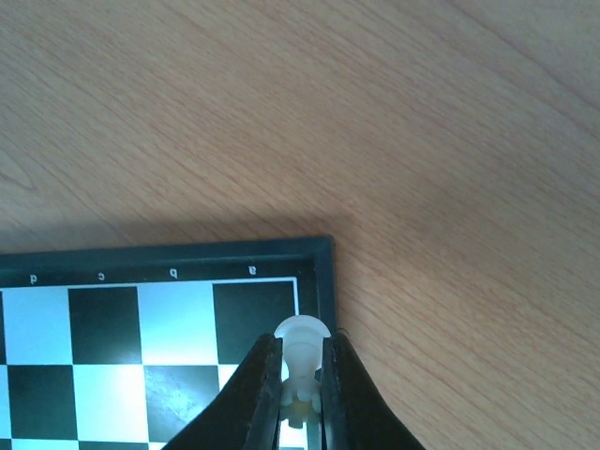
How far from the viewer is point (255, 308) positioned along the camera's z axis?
138mm

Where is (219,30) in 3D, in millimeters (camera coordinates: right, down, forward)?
(-34, -83, 155)

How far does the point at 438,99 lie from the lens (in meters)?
0.14

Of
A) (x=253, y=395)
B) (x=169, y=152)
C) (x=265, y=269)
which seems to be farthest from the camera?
(x=169, y=152)

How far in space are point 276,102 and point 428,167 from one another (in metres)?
0.07

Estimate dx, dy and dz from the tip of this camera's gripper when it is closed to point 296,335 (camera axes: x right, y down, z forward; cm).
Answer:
(-0.2, -0.4, 0.4)

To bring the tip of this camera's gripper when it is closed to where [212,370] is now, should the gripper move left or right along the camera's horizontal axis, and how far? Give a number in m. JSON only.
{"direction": "left", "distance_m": 0.035}

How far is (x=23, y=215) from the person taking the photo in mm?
172

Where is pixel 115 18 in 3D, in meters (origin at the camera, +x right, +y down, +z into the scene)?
(-0.083, -0.092, 0.163)

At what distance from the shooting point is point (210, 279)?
140 mm

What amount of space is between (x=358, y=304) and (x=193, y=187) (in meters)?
0.09

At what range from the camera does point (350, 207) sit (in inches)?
5.82

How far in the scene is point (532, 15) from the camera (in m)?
0.14

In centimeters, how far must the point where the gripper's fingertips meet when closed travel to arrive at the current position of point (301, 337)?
0.5

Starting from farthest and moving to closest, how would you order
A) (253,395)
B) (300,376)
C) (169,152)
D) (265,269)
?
(169,152), (265,269), (300,376), (253,395)

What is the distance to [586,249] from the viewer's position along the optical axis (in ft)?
0.44

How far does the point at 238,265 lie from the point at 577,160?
0.432 ft

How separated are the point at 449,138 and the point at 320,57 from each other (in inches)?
2.40

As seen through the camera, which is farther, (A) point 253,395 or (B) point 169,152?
(B) point 169,152

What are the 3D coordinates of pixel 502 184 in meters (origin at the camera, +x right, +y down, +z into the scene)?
(0.077, -0.015, 0.139)

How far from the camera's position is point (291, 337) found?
9.9 cm

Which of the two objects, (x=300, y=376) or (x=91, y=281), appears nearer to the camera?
(x=300, y=376)

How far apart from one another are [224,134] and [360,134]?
0.06m

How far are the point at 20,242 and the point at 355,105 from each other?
0.549ft

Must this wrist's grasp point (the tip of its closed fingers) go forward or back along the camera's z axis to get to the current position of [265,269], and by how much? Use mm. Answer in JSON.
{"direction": "forward", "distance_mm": 42}

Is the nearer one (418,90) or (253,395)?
(253,395)

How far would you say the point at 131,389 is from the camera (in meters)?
0.15
